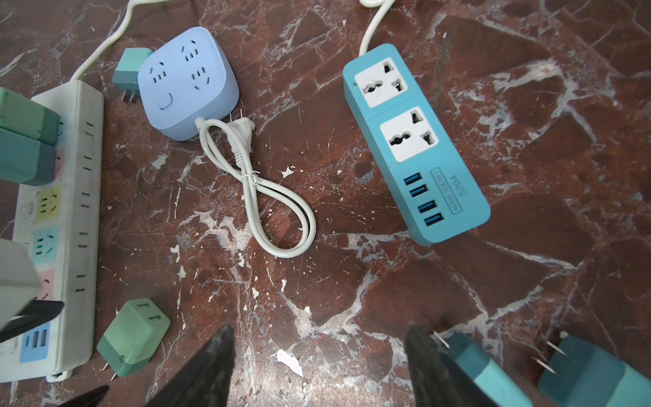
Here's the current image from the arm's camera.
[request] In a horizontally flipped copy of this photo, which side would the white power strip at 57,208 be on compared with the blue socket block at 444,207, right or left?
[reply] Right.
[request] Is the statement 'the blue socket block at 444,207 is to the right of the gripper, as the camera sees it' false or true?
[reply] True.
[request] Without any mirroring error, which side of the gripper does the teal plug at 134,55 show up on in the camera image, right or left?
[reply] Left.
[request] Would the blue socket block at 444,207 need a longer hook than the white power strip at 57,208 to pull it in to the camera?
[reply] No.
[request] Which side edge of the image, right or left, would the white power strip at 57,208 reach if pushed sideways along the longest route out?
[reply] Right.
